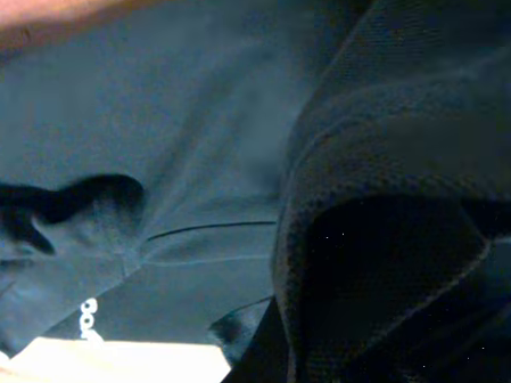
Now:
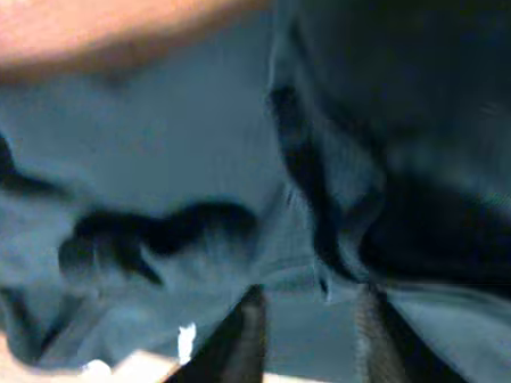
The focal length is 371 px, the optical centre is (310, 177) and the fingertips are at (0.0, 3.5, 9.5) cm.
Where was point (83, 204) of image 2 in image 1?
out of view
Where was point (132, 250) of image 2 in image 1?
[26, 220]
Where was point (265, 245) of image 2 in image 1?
[153, 212]
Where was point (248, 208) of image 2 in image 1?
[137, 179]
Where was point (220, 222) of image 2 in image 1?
[108, 193]
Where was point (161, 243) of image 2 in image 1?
[51, 212]
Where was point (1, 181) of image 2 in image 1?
out of view
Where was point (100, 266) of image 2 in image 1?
out of view
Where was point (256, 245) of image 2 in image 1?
[143, 212]
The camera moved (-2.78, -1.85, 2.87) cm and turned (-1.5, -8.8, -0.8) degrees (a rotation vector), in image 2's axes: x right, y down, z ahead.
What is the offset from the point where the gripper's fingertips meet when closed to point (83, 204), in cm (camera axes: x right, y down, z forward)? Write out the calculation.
Same point in image 1: out of view, so can't triangulate
Depth ≈ 16.8 cm
Right of the camera = (x - centre x) * depth / focal length = (83 - 310) * 16.8 / 371 = -10.3 cm
Down from the camera = (y - centre y) * depth / focal length = (204 - 177) * 16.8 / 371 = 1.2 cm
From the fingertips = (right, down, depth) - fingertips = (-10.3, 1.2, 16.8) - (0.0, 3.5, 9.5) = (-10.3, -2.3, 7.3) cm
Between the fingers? no
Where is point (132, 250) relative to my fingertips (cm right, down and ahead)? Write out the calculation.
Same point in image 1: (26, 220)
Lens distortion: small
With the camera's turn undone = (26, 220) rotated by (1.5, 8.8, 0.8) degrees = (108, 203)
Disparity in y = 203 - 250 = -47 px
Pixels from centre = 203 - 177 = 26 px
Depth = (focal length * move down - pixels from centre * move ahead) / disparity = (371 * (-1.85) - 26 * 2.87) / (-47) = (-686.35 - 74.62) / (-47) = -760.97 / (-47) = 16.2 cm
Right of the camera = (x - centre x) * depth / focal length = (132 - 310) * 16.2 / 371 = -7.8 cm
Down from the camera = (y - centre y) * depth / focal length = (250 - 177) * 16.2 / 371 = 3.2 cm
From the fingertips = (right, down, depth) - fingertips = (-7.8, 3.2, 16.2) - (0.0, 3.5, 9.5) = (-7.8, -0.3, 6.7) cm
Between the fingers? no
